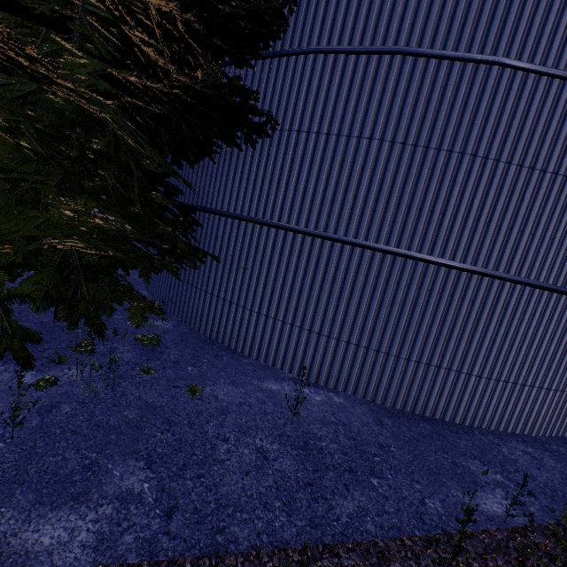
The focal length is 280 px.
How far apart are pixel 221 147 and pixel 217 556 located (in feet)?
20.4

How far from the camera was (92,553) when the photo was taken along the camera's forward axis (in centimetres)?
216

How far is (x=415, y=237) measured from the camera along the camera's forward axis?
4840 mm

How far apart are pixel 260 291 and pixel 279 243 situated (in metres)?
1.05

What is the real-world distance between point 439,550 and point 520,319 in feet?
12.9

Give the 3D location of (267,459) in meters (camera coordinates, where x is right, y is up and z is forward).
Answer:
(-0.20, -2.13, 3.43)

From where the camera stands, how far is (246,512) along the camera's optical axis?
8.98ft

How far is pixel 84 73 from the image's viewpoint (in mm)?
3123

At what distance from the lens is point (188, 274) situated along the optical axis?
6934mm

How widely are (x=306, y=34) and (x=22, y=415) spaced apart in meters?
7.10

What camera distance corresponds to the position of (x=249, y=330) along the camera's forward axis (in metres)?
5.95

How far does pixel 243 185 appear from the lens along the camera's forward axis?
5.88 m

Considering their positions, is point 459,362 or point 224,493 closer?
point 224,493

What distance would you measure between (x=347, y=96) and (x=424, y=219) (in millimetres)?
2495

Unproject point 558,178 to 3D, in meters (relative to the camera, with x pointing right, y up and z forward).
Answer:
(4.37, 1.67, 4.51)

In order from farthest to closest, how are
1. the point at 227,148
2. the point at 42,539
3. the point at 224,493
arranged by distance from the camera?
the point at 227,148 → the point at 224,493 → the point at 42,539

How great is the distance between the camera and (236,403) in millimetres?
4352

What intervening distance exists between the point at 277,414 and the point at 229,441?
3.17 feet

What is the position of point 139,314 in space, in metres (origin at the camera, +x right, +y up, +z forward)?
(-2.62, -0.57, 5.15)

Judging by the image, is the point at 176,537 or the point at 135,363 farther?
the point at 135,363

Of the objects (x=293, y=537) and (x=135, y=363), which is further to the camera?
(x=135, y=363)

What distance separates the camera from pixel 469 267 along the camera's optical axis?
4.78m

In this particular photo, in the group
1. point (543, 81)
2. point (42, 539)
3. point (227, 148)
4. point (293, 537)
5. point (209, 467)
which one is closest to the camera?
point (42, 539)
